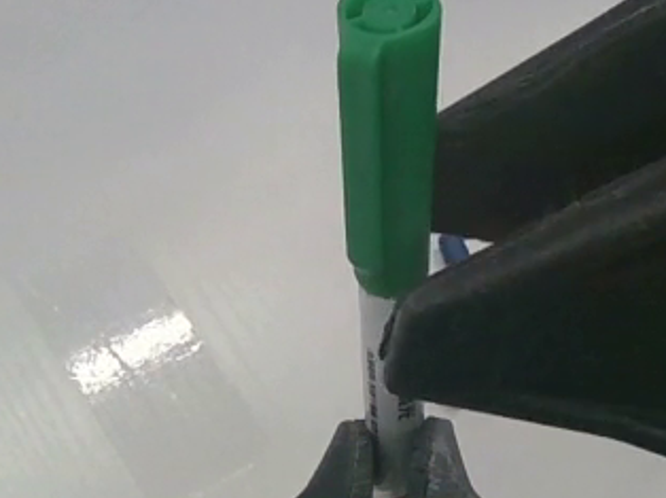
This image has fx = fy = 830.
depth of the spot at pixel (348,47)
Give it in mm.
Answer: Around 97 millimetres.
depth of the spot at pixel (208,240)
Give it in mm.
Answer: Around 349 millimetres.
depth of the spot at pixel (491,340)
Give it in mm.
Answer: Around 87 millimetres.
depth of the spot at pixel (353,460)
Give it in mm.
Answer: Around 122 millimetres.
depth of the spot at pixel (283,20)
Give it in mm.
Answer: Around 426 millimetres.
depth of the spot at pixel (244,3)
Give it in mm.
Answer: Around 425 millimetres.
